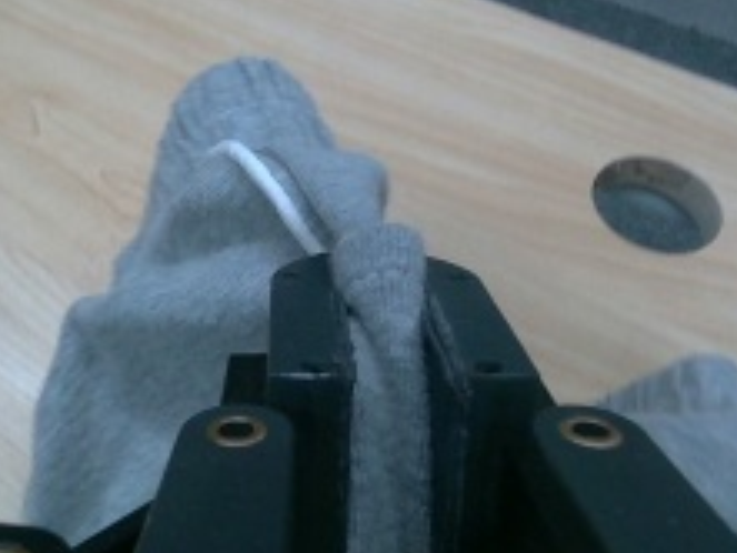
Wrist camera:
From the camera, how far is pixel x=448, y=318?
9.1 cm, roughly.
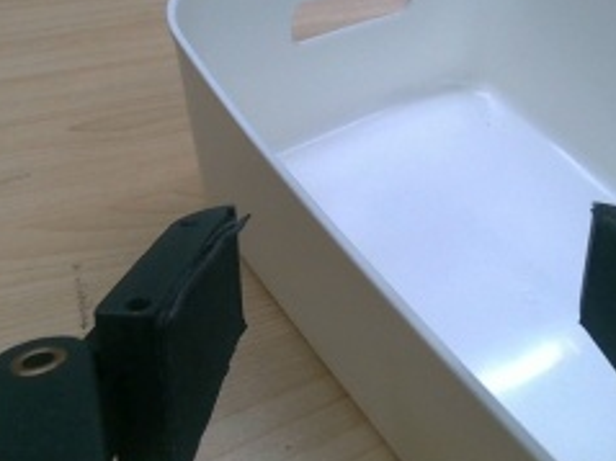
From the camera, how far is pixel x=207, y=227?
8.9 cm, roughly.
